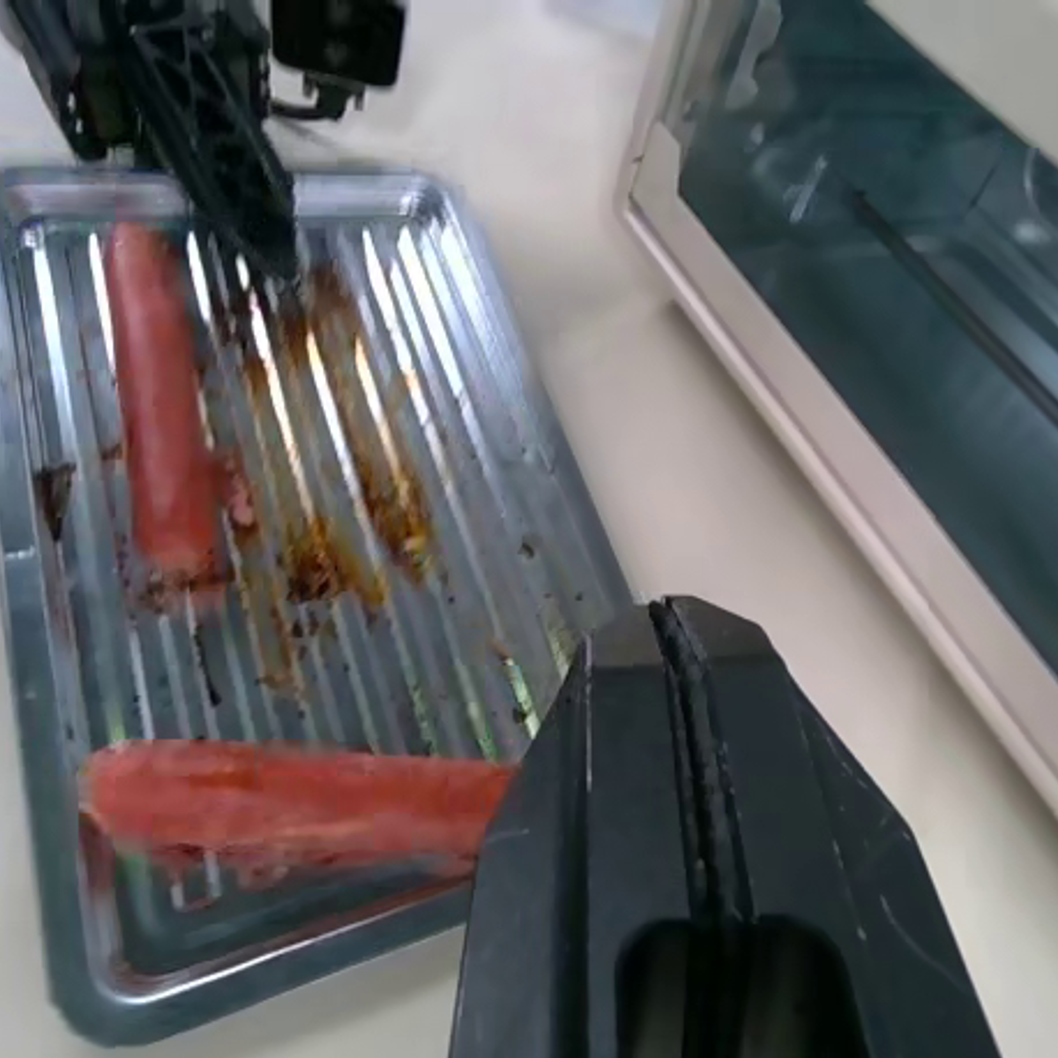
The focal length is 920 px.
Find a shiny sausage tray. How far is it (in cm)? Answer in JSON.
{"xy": [435, 652], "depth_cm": 24.4}
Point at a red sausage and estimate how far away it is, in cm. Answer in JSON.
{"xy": [167, 463], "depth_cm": 24.0}
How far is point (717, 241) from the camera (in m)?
0.341
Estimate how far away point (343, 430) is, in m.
0.279
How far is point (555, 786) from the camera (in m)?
0.068
